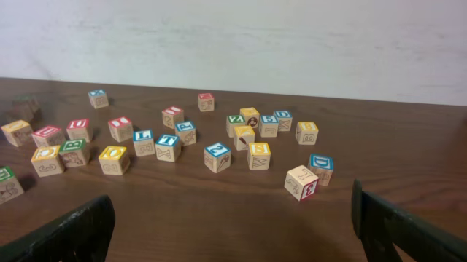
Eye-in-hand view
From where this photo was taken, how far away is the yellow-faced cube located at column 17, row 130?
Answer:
379 mm
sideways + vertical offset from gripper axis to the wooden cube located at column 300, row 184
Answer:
right by 87 mm; down by 116 mm
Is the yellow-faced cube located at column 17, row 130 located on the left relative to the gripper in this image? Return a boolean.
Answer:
true
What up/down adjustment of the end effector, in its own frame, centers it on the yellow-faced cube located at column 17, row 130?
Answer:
down by 87 mm
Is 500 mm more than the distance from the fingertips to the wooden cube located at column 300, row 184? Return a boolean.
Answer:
true
